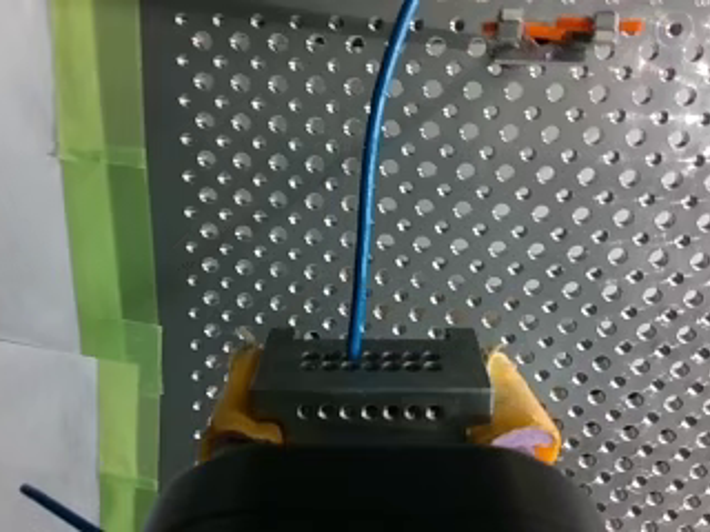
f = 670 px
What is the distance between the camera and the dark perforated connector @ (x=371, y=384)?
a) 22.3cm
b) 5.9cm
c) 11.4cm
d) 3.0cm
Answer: c
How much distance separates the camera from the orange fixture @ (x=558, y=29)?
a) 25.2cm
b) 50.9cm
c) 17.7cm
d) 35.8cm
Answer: c
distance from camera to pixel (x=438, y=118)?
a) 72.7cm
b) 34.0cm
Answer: b
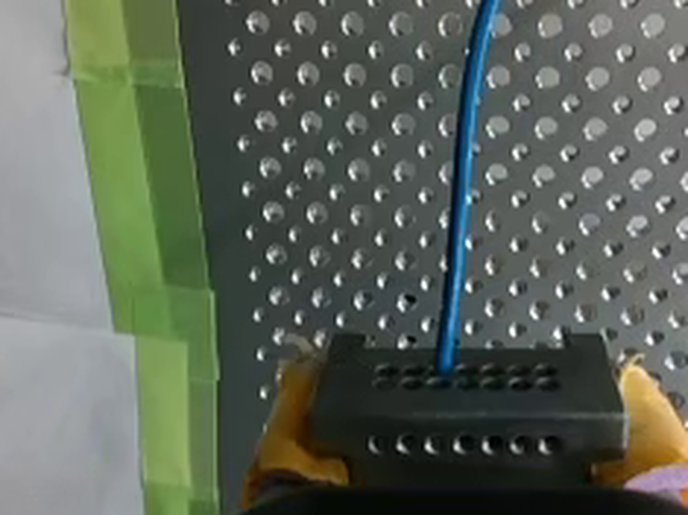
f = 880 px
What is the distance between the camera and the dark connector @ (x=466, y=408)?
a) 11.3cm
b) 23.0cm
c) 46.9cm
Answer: a
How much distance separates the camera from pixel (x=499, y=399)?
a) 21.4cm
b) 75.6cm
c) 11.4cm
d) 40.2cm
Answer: c
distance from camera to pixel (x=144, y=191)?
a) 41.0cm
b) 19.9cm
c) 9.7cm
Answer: a
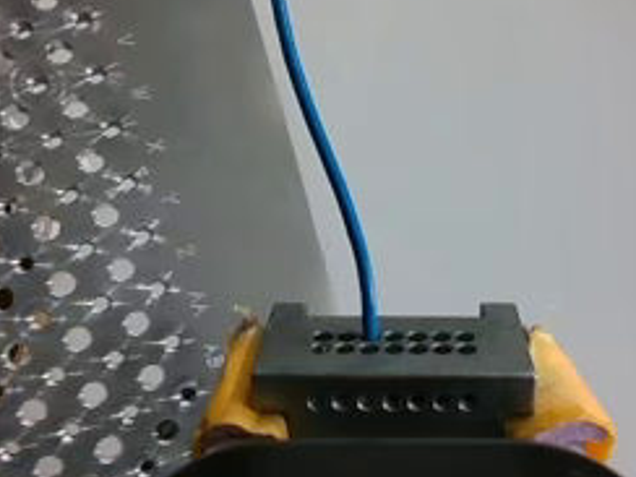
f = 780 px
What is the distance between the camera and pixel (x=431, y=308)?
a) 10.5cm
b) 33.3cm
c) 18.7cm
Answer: b
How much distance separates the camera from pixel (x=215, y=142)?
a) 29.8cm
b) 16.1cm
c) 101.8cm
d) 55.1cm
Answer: a
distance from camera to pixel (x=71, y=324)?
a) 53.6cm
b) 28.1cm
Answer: b
